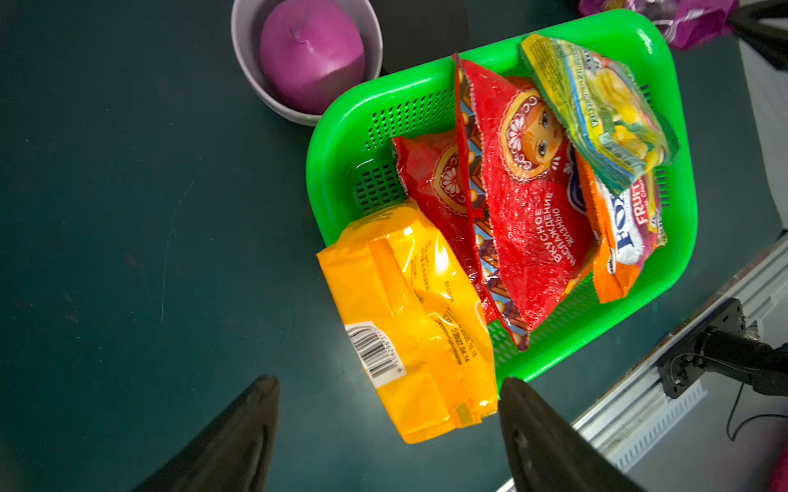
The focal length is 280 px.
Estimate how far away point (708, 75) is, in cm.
42.8
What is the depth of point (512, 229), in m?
0.241
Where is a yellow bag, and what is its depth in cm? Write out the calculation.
Position in the image: (408, 314)
Edges: (355, 351), (476, 295)
Span in the image = √((476 - 355)² + (351 - 295)²) = 133 px
Real span ≈ 8.0 cm
Distance = focal length × real span / span in the image = 280 × 8.0 / 133 = 16.8 cm
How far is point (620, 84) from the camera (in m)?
0.226
